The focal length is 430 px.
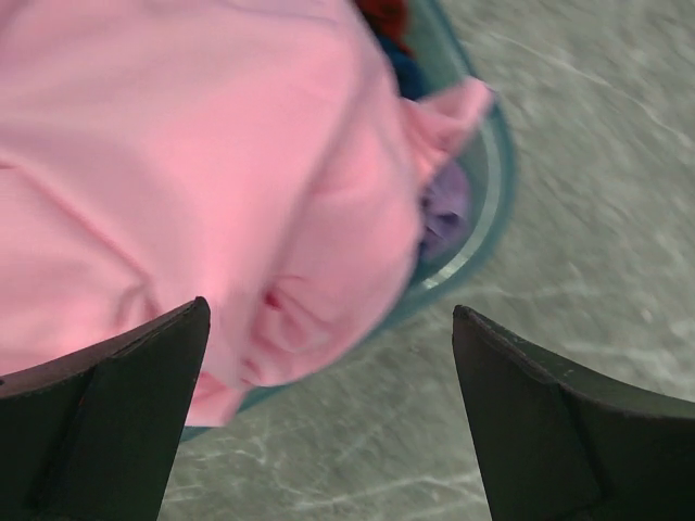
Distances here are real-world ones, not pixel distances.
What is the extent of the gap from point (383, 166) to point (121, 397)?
157 mm

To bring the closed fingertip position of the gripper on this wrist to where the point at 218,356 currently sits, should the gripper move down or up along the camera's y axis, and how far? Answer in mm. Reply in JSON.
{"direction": "down", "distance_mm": 22}

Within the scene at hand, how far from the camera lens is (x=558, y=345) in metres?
0.323

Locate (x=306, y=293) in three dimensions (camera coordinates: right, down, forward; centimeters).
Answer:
(-1.8, 1.4, 20.1)

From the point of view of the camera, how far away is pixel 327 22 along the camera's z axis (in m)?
0.180

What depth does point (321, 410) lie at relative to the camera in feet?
1.079

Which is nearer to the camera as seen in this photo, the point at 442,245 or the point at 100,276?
the point at 100,276

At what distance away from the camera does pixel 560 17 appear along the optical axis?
30.5cm

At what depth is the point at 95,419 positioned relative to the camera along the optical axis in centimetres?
8.4

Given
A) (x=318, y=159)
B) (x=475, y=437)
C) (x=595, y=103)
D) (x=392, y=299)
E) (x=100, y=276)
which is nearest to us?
(x=475, y=437)

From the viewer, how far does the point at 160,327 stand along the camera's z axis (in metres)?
0.115

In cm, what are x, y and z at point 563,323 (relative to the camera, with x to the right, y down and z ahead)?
(16.6, 4.6, 32.2)

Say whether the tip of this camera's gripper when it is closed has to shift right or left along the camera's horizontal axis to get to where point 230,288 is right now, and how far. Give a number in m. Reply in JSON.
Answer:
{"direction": "left", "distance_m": 0.040}

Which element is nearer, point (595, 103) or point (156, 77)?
point (156, 77)

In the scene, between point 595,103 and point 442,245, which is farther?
point 595,103

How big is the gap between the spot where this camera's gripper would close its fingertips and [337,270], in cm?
5.9

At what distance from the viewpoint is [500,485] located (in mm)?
103

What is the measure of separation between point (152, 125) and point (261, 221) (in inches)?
2.21

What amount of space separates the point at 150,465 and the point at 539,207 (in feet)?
0.981

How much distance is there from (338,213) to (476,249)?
0.086 m

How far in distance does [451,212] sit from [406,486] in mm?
226

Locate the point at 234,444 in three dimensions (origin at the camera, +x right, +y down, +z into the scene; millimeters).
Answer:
(-88, 142, 331)

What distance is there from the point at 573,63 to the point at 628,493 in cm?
33.0

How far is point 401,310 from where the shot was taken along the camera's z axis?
239 millimetres

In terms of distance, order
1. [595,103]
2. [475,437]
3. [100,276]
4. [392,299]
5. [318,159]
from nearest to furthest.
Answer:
1. [475,437]
2. [100,276]
3. [318,159]
4. [392,299]
5. [595,103]

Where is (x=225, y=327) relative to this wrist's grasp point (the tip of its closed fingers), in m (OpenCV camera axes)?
(-0.043, 0.008, 0.023)

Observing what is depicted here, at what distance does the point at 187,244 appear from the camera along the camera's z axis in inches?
6.53
